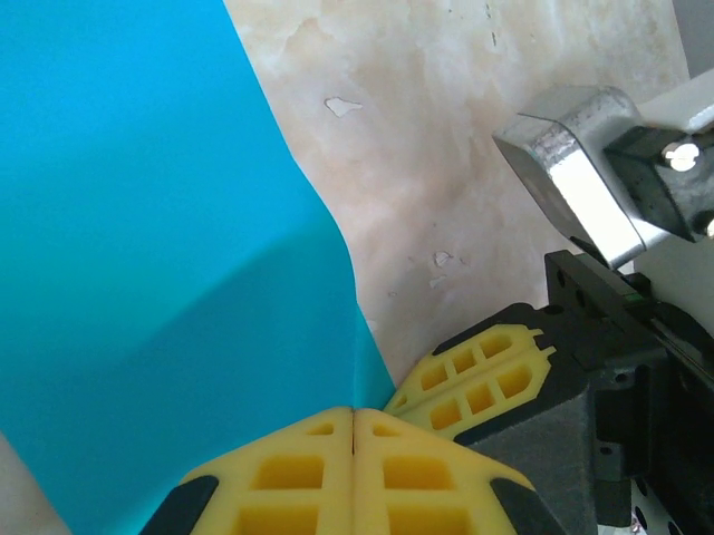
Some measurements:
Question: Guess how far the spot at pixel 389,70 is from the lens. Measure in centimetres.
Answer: That's 17.2 cm.

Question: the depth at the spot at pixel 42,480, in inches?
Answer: About 3.8 in.

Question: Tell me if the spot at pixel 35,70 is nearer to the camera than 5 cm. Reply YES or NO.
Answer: NO

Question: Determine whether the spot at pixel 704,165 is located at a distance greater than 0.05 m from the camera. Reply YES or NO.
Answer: YES

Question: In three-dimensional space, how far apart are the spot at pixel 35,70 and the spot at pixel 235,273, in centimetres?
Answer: Close to 6.7 cm.

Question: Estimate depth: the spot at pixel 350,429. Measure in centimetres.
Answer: Its depth is about 8.0 cm.

